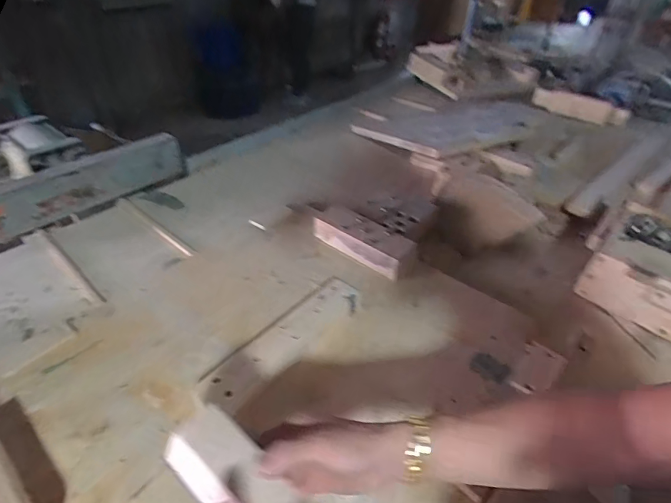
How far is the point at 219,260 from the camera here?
0.83 m

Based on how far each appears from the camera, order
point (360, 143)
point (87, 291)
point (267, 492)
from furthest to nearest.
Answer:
point (360, 143) > point (87, 291) > point (267, 492)

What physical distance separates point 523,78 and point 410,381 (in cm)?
130.2

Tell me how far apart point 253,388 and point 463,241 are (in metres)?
0.52

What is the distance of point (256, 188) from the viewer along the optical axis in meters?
1.23

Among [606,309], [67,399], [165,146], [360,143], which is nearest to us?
[67,399]

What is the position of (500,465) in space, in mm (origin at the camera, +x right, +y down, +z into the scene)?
(141, 184, 352)

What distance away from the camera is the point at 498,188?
0.93 metres

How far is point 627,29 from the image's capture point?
154.4 centimetres

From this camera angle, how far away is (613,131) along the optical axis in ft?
3.98

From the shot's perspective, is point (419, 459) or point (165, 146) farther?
point (165, 146)

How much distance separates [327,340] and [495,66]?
131.6 cm

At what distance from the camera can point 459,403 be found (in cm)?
58.1

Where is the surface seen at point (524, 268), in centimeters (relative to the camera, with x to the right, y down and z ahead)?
(37.8, 3.5, 82.4)

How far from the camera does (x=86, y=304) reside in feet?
2.41

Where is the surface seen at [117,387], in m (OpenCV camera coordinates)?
(-0.321, 0.200, 0.581)

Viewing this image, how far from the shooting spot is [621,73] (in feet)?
4.44

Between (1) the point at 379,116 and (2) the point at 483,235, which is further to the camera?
(1) the point at 379,116

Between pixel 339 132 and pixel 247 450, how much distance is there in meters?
1.13

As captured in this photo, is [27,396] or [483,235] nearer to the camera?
[27,396]

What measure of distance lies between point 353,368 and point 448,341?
0.17 meters

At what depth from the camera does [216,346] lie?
64.7cm

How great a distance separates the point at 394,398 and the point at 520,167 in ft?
2.14
